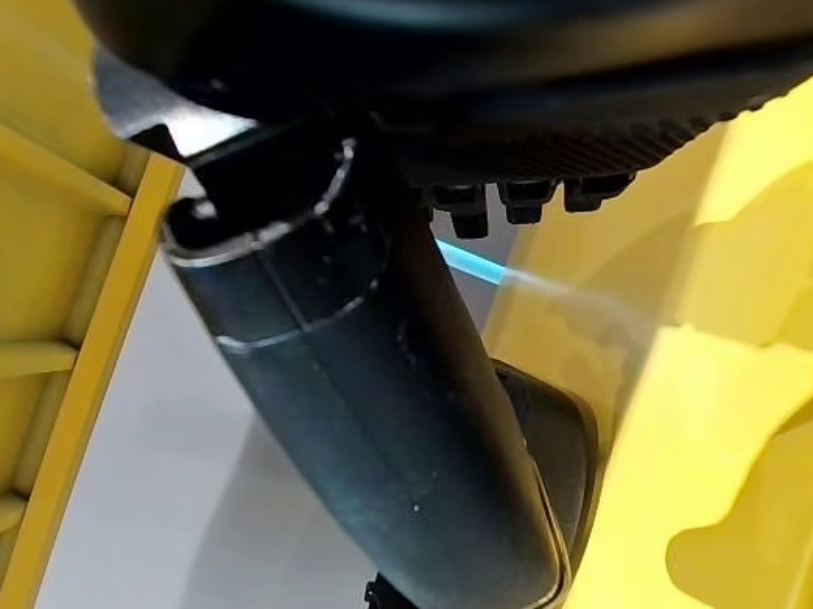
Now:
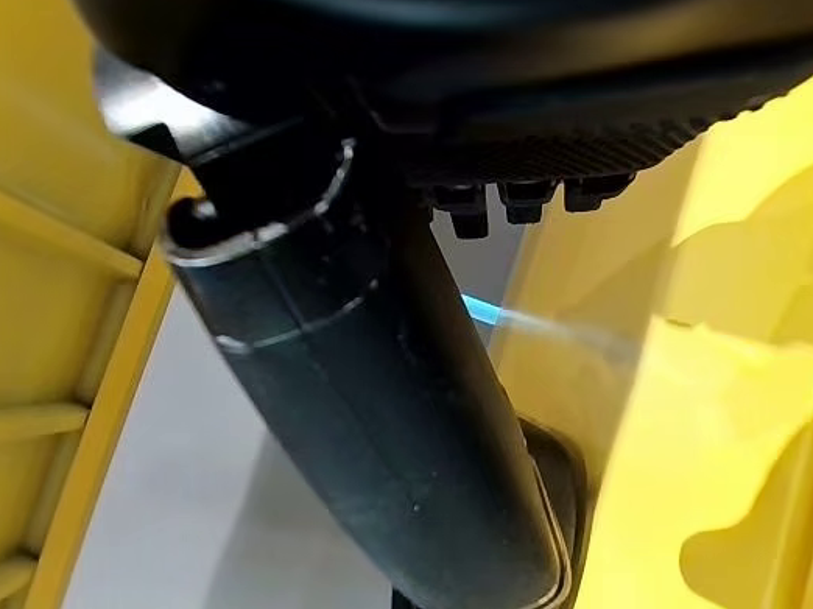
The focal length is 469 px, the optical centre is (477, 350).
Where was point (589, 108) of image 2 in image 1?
on the gripper
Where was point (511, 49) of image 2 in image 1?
on the gripper
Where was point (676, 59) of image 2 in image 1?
on the gripper
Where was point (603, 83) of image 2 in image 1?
on the gripper
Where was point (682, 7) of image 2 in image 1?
on the gripper
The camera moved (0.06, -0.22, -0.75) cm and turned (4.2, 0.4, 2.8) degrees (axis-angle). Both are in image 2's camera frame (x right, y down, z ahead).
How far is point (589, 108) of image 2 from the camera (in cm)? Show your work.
Match in image 1: it moves with the camera, so can't triangulate
Depth by eye ≈ 4.9 cm
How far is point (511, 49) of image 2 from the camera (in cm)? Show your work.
Match in image 1: it moves with the camera, so can't triangulate
Depth by eye ≈ 4.1 cm
